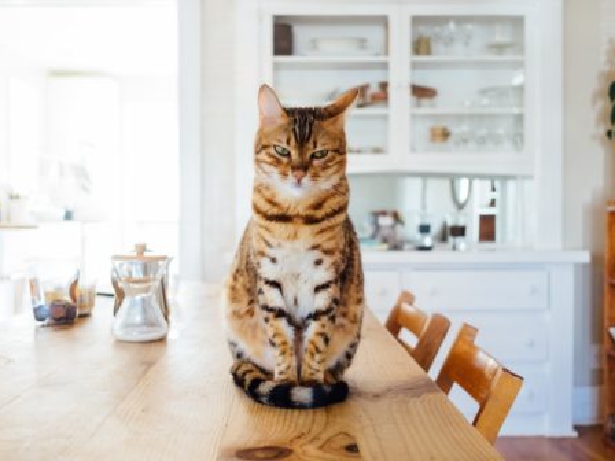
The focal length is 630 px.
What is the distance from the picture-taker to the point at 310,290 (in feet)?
2.68

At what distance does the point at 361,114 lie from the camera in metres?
3.09

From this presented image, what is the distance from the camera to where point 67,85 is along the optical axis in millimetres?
6455

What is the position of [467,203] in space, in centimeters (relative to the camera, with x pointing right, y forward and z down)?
(82, 324, -14)

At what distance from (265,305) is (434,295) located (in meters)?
2.11

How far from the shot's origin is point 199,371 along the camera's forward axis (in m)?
1.00

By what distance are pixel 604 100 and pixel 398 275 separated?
135 centimetres

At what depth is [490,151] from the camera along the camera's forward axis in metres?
3.04

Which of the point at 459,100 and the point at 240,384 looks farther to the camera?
the point at 459,100

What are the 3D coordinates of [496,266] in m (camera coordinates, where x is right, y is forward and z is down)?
(0.85, 2.85, 0.16)

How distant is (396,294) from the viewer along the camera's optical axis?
2829mm

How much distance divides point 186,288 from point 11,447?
1.42 meters

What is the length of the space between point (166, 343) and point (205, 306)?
0.49 meters

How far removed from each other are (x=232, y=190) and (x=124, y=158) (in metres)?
4.16

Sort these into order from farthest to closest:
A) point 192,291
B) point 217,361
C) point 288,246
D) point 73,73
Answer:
point 73,73 → point 192,291 → point 217,361 → point 288,246

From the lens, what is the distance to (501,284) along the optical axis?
2858 millimetres

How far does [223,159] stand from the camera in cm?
302

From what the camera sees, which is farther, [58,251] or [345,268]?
[58,251]

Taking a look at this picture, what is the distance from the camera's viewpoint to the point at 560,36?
3001 mm

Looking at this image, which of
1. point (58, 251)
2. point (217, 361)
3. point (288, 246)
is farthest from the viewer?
point (58, 251)

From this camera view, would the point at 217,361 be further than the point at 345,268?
Yes

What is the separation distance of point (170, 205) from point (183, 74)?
407cm

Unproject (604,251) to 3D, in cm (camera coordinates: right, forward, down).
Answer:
(143, 305, 10)
